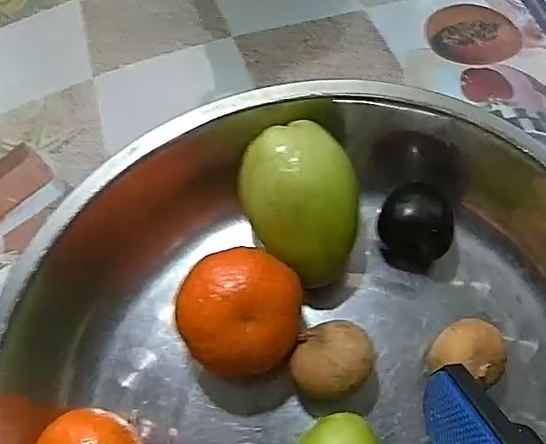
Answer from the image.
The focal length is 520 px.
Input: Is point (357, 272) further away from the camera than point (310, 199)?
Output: Yes.
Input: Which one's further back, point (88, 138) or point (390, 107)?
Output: Point (88, 138).
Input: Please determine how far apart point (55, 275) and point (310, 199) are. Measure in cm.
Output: 8.6 centimeters.
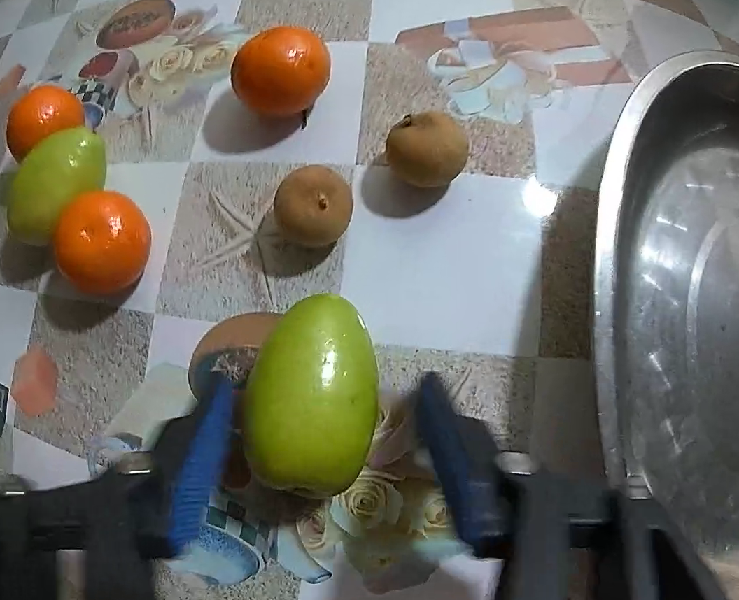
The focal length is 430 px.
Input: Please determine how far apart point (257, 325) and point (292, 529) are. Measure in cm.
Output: 6.9 centimeters.
